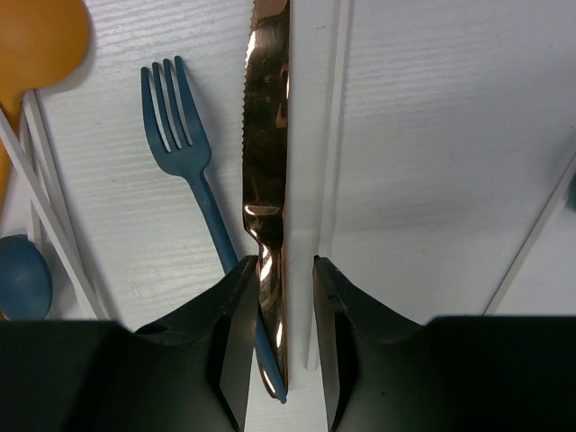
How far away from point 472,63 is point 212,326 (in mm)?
142

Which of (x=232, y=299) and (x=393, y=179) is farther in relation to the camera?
(x=393, y=179)

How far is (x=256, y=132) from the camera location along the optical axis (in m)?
0.15

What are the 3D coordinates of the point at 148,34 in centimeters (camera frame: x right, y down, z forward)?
(-5.4, -7.2, 14.0)

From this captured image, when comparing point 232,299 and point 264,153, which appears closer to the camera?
point 232,299

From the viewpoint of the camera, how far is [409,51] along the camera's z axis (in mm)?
141

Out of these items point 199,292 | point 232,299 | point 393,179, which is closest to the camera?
point 232,299

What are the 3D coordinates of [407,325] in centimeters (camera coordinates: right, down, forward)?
(2.6, 2.4, 7.6)

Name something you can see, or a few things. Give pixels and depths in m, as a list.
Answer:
- dark blue fork (185, 152): 0.141 m
- pale chopstick (332, 153): 0.155 m
- copper knife (266, 162): 0.154 m

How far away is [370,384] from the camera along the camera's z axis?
5.5 cm

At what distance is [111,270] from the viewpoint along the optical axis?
6.92 inches

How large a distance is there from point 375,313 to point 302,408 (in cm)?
15.1

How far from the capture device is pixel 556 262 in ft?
0.56

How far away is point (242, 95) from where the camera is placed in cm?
14.8

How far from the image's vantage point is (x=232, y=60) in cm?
14.3

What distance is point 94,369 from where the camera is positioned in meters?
0.03

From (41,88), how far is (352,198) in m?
0.14

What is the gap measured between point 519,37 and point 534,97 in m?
0.03
